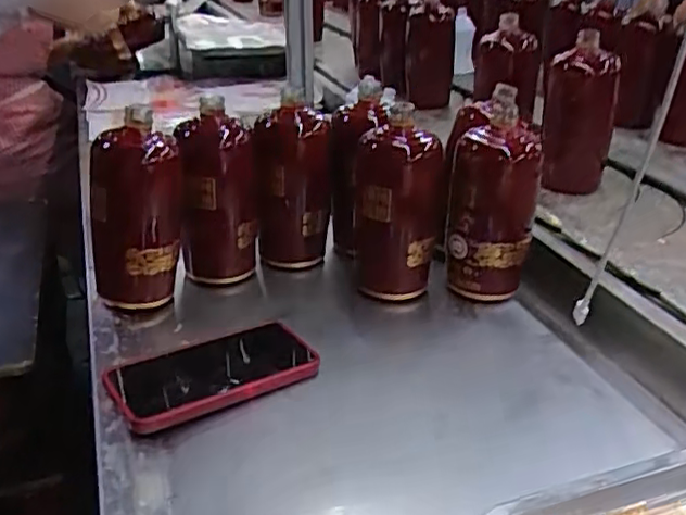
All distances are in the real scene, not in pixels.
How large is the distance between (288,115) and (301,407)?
0.320 metres

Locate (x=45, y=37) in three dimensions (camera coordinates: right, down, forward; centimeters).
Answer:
(-64.9, -47.9, 151.0)

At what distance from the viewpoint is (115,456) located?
49.6cm

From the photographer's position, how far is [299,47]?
5.520 feet

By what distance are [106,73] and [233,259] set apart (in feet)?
2.921

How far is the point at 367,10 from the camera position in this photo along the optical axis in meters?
1.693

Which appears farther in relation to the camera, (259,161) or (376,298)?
(259,161)

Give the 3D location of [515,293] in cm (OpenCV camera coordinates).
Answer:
(18.3, 3.9, 75.1)

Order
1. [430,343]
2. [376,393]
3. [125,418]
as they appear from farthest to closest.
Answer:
1. [430,343]
2. [376,393]
3. [125,418]

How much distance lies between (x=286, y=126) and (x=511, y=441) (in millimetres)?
400

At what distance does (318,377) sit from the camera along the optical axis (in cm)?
59.3

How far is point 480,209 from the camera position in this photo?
27.36 inches

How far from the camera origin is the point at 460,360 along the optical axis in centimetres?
62.5

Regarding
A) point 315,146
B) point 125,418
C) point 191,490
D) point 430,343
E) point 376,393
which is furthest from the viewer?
point 315,146

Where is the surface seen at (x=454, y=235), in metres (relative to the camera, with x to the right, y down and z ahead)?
(0.114, -0.023, 0.721)

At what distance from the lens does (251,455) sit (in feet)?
1.665

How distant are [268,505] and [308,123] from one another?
440 millimetres

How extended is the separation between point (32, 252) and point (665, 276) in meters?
0.969

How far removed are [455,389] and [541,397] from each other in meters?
0.069

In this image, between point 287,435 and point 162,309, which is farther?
point 162,309

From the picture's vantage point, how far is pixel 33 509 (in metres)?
1.026

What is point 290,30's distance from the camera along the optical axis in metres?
1.576

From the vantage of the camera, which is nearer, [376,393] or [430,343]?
[376,393]
